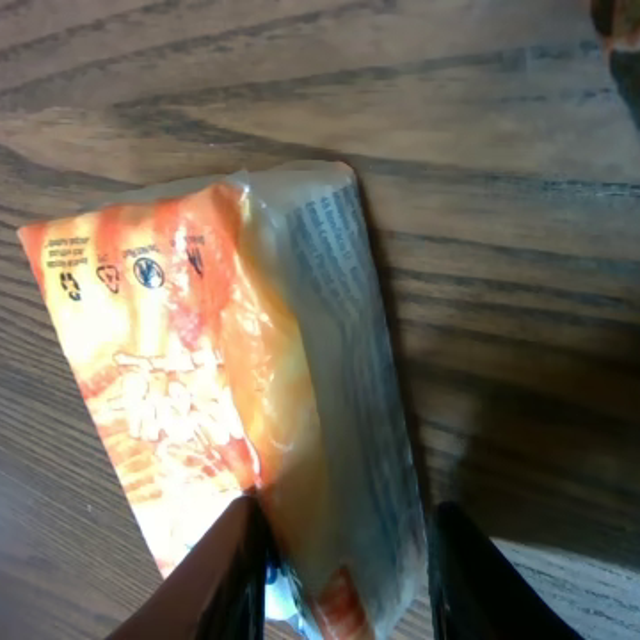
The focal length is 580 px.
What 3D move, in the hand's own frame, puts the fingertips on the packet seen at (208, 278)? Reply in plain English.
To get to the packet seen at (208, 278): 1.9cm to the left, 4.5cm up and 0.4cm back.

